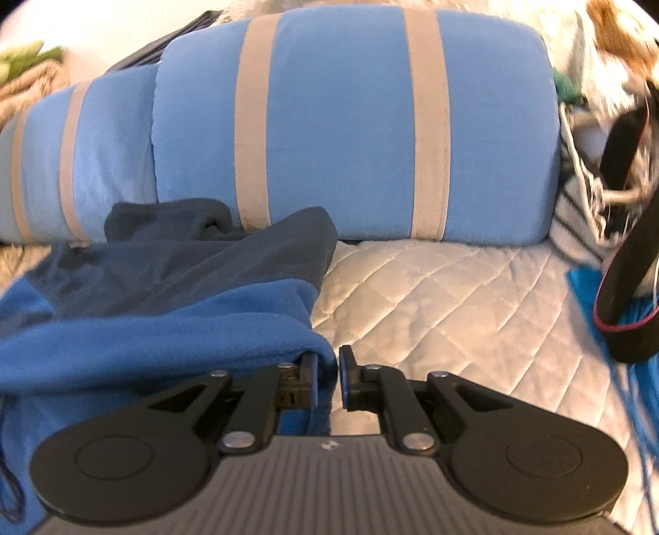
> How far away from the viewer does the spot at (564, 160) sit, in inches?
Roughly 11.5 inches.
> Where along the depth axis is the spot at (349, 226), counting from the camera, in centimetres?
I'd say 37.7 centimetres.
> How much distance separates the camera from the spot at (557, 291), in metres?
Roughly 0.283 metres.
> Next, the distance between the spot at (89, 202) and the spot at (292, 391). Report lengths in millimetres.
They're about 530 millimetres apart.
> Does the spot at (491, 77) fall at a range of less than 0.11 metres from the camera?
no
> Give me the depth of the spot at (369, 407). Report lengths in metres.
0.097 metres.
